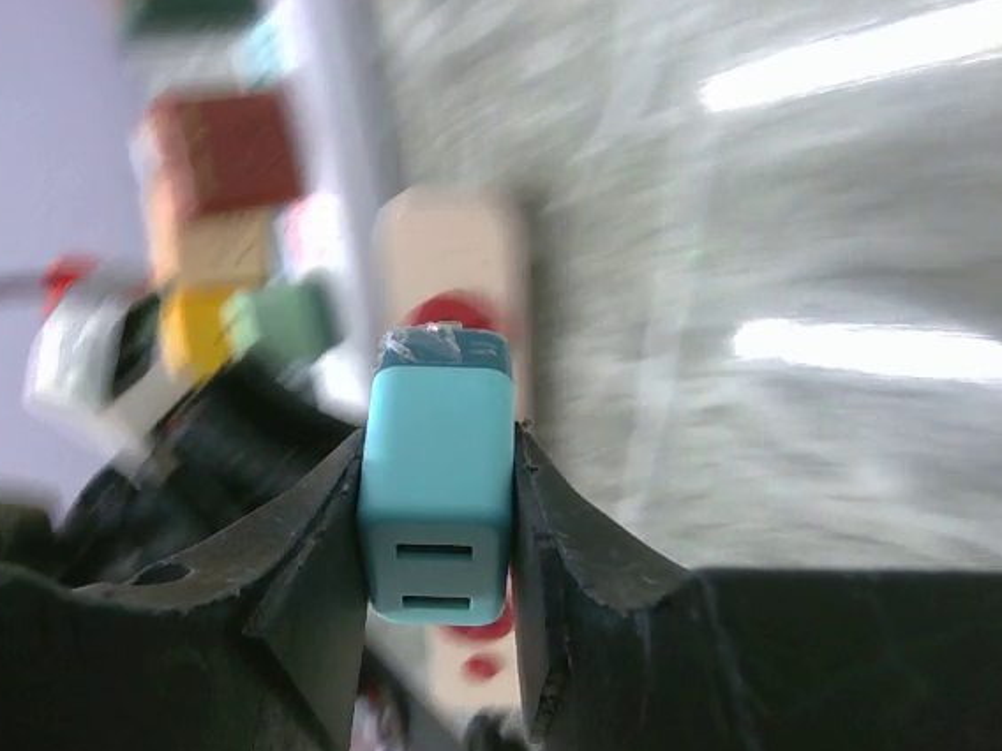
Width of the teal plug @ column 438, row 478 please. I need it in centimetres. approximately 2.7 cm
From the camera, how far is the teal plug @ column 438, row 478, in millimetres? approximately 118 mm
